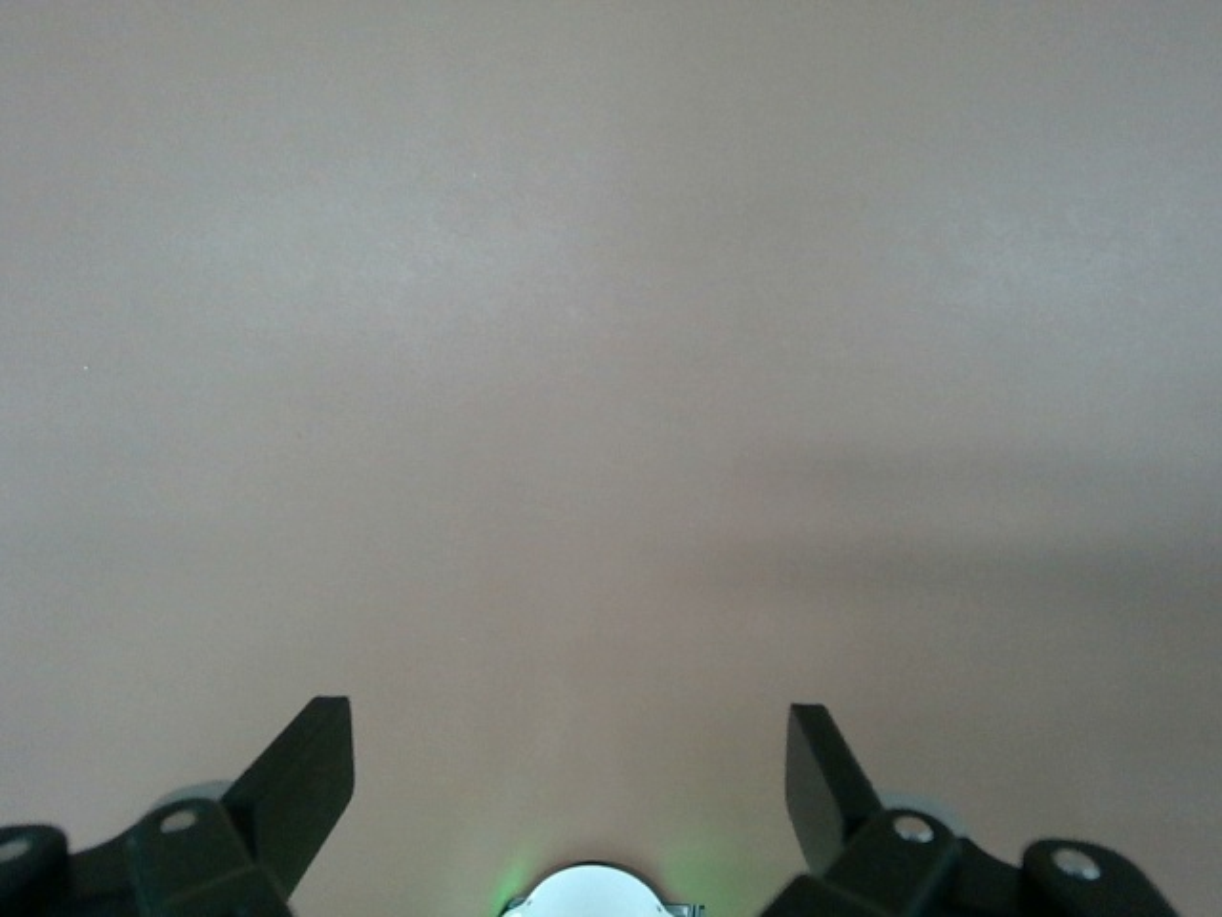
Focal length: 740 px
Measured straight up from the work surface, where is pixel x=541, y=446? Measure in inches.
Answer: 0.0 in
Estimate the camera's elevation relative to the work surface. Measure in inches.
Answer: 25.2 in
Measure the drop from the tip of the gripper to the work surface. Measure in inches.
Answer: 19.2 in
